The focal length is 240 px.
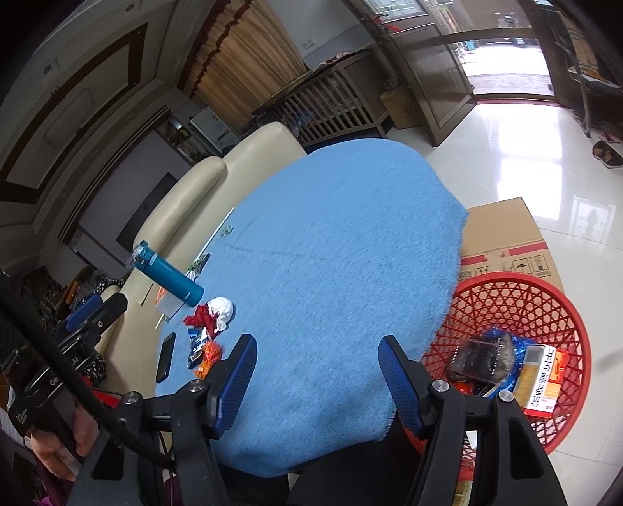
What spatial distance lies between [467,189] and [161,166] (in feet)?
15.998

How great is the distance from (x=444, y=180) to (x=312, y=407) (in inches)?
55.93

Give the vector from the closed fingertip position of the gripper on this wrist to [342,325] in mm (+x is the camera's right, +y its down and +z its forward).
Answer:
(31, 25, 153)

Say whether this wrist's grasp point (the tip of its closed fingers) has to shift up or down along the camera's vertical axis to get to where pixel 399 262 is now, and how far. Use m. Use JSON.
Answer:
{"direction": "up", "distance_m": 0.052}

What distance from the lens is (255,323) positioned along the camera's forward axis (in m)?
0.386

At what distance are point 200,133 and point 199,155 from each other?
1.625 feet

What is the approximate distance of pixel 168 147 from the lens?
359.4 centimetres

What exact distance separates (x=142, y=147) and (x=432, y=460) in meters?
5.295

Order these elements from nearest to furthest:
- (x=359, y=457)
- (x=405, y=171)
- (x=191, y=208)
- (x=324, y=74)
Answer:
(x=359, y=457) → (x=405, y=171) → (x=191, y=208) → (x=324, y=74)

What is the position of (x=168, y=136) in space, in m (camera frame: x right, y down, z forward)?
(-2.952, -2.767, 3.526)

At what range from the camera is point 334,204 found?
0.461 metres

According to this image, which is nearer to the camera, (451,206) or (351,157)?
(451,206)

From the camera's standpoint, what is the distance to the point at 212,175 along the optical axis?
854 millimetres

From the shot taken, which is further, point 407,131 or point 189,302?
point 407,131

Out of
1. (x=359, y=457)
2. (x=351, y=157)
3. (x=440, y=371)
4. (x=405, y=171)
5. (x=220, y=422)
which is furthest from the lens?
(x=351, y=157)

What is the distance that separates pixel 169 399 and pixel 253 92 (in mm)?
4047

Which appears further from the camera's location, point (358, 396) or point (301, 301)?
point (301, 301)

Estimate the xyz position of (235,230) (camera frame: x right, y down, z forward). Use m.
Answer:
(-0.258, -0.143, 0.735)

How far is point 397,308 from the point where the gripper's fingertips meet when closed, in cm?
15.0

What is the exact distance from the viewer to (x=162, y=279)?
521 mm

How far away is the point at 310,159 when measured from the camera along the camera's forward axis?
725 mm

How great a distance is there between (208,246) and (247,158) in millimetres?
428

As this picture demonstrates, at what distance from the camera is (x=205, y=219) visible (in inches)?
35.16

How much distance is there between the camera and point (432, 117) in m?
1.271

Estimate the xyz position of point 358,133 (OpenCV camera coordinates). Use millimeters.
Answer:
(428, -1398, 2055)

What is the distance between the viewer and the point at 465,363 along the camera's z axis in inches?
10.38

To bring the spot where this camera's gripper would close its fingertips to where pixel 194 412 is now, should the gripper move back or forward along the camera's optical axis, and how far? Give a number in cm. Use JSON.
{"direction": "back", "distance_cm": 6.8}
